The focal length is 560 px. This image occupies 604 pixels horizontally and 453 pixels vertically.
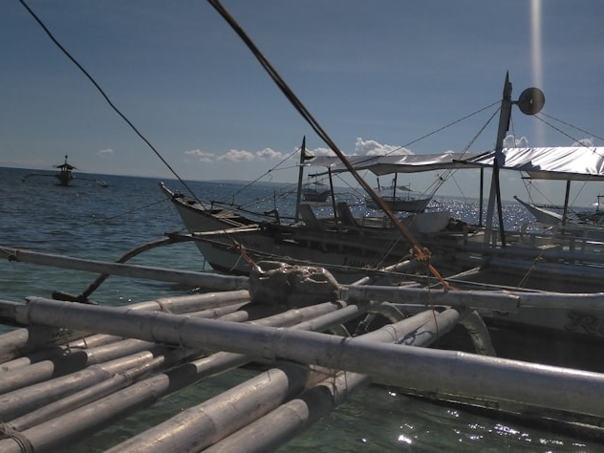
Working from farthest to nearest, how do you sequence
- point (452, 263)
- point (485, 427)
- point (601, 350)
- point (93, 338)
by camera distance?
point (452, 263) → point (601, 350) → point (485, 427) → point (93, 338)

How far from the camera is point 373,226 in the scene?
18.8m

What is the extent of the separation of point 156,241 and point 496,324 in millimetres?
7919

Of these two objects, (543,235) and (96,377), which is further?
(543,235)

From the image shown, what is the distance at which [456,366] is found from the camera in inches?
129

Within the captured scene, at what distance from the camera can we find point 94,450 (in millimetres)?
6350

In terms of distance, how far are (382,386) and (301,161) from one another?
485 inches

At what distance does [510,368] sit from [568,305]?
3.17m

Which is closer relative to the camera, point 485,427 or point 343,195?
point 485,427

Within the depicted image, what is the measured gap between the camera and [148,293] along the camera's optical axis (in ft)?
54.3

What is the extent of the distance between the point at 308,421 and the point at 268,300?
113 inches

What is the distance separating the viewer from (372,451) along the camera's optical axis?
6.77 metres

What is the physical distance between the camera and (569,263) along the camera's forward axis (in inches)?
544

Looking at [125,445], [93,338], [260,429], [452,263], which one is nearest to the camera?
[125,445]

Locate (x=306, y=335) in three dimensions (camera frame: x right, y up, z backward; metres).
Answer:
(0.03, -0.77, -3.91)

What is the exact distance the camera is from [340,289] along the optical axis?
654 cm

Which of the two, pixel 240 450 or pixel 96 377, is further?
pixel 96 377

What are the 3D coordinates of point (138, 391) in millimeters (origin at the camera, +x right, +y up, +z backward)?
(-1234, -1241, -4135)

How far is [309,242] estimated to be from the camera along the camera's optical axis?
1657 cm

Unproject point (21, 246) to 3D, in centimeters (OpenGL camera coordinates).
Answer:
(-1248, -88, -2446)

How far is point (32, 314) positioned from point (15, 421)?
1.31 meters

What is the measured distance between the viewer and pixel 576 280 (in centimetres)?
1250

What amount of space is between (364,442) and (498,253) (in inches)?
329
